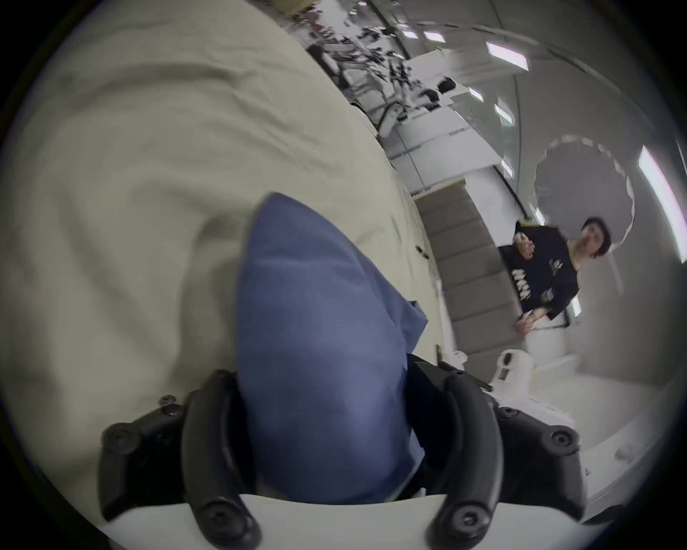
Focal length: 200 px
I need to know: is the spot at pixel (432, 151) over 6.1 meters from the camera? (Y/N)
N
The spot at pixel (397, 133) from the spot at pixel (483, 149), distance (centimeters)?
176.6 centimeters
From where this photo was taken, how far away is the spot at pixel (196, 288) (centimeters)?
8.1 centimeters
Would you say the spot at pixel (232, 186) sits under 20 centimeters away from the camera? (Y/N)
Y
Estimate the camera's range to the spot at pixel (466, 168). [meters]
2.203 meters
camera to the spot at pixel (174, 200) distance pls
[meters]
0.071 meters
